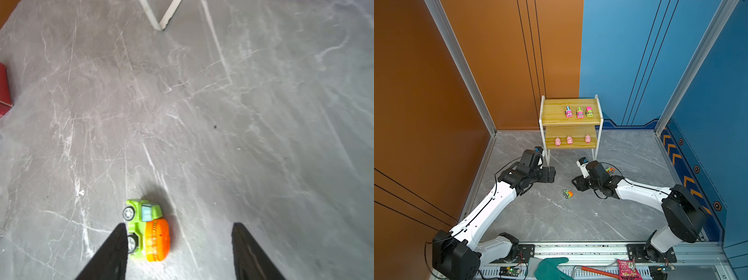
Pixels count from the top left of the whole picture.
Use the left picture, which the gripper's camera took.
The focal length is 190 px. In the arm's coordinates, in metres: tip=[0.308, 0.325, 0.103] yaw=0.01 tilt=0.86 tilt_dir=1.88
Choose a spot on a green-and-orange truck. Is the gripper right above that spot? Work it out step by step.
Green-and-orange truck: pixel (147, 231)
Spot straight below the gripper: (211, 215)
Offset right in the image ≈ -0.051 m
Offset up in the image ≈ -0.010 m
Image right, in the arm's axes = (cos(yaw), sin(yaw)) = (cos(0.01), sin(0.01)) = (1.000, 0.010)
Image up, in the arm's axes = (-sin(yaw), cos(yaw)) = (-0.010, 1.000)
Move = offset right · image right + offset up · image up = -0.051 · (1.000, 0.010) + (-0.010) · (-0.010, 1.000) = (-0.051, -0.011) m
Target = tip + move = (0.308, 0.325) + (-0.051, -0.011) = (0.257, 0.314) m
Length of the move = √((-0.051)² + (-0.011)²) = 0.052 m
Lined up (within 0.02 m)? 0.052 ≥ 0.02, so no
